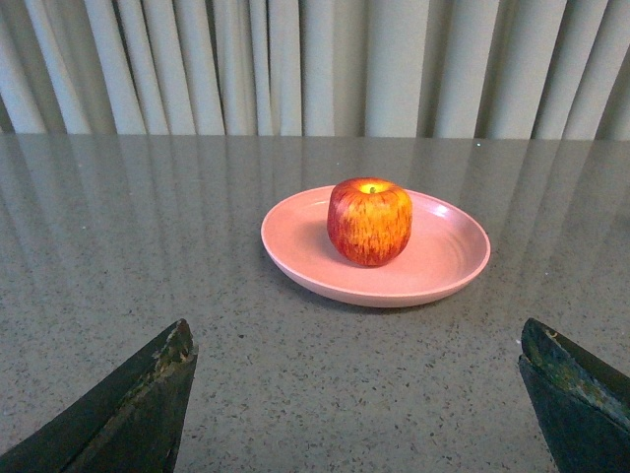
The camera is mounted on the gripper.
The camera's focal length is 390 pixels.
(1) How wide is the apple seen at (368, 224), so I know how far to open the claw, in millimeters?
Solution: Close to 66 millimeters.
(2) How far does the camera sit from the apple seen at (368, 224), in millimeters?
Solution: Maybe 298 millimeters.
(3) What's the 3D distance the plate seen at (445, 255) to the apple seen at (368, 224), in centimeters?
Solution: Best guess: 9 centimeters.
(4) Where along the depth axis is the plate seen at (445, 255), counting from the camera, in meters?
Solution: Around 0.35 meters.
